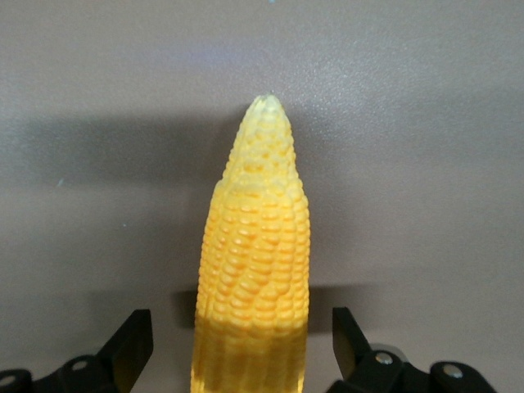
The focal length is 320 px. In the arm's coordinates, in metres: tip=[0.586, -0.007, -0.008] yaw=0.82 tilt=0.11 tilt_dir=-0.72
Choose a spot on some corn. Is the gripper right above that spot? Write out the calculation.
Corn: pixel (254, 290)
Where the gripper would land: (243, 313)
Offset right in the image ~ 0.007 m
Offset up in the image ~ 0.038 m
Image right, in the arm's axes = (cos(yaw), sin(yaw)) = (cos(0.82), sin(0.82)) = (0.682, 0.731)
Image up, in the arm's axes = (-sin(yaw), cos(yaw)) = (-0.731, 0.682)
Move = offset right * image right + offset up * image up = 0.007 * (0.682, 0.731) + 0.038 * (-0.731, 0.682) = (-0.023, 0.031) m
Goal = tip + move = (0.586, -0.007) + (-0.023, 0.031) = (0.563, 0.024) m
Length of the move = sqrt((-0.023)**2 + 0.031**2) = 0.039 m
Lined up (within 0.02 m)? 0.039 >= 0.02, so no
